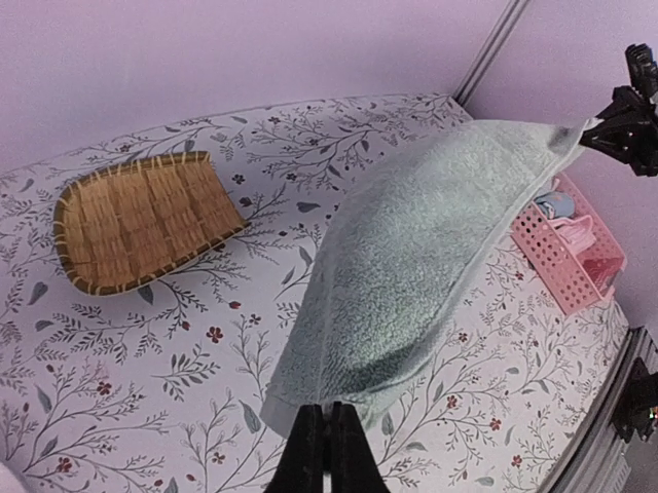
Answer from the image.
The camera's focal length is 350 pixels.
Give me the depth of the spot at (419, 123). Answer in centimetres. 66 cm
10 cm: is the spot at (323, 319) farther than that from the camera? yep
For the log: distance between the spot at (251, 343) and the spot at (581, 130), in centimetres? 42 cm
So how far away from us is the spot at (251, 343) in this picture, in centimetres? 34 cm
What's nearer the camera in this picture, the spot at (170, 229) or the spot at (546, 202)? the spot at (170, 229)
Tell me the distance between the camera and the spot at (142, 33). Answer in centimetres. 33 cm
